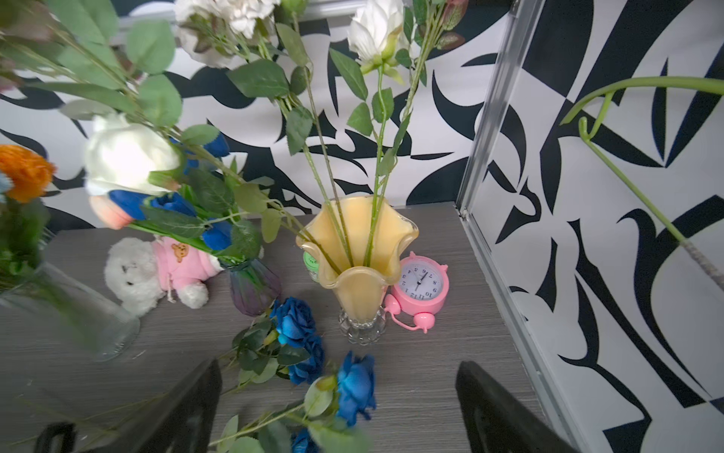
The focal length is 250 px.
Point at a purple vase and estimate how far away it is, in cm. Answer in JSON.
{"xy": [255, 285], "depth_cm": 44.1}
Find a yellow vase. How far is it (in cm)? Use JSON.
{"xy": [361, 275], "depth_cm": 27.6}
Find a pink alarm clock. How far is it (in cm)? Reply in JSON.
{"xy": [421, 281], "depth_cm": 47.9}
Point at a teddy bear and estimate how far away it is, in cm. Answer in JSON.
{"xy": [157, 271], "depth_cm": 49.7}
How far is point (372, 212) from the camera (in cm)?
35.6
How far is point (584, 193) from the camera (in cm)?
35.5
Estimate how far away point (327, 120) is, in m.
0.544
